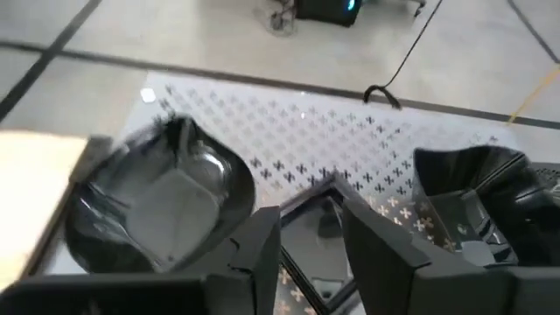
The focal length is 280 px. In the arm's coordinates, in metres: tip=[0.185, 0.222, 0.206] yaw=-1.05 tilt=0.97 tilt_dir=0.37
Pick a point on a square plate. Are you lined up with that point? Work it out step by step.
Square plate: pixel (317, 229)
Spot straight below the gripper: (276, 257)
Gap right in the picture ≈ 0.023 m
Gap up in the picture ≈ 0.014 m
Picture right, in the arm's axes = (cos(yaw), sin(yaw)) = (cos(-1.05), sin(-1.05)) = (0.498, -0.867)
Picture up, in the arm's axes = (-sin(yaw), cos(yaw)) = (0.867, 0.498)
Move = gap right × picture right + gap up × picture up = 0.023 × (0.498, -0.867) + 0.014 × (0.867, 0.498) = (0.024, -0.013) m
Goal = tip + move = (0.185, 0.222) + (0.024, -0.013) = (0.209, 0.209) m
Distance to move = √(0.024² + (-0.013)²) = 0.027 m
Lined up (within 0.02 m)? 0.027 ≥ 0.02, so no
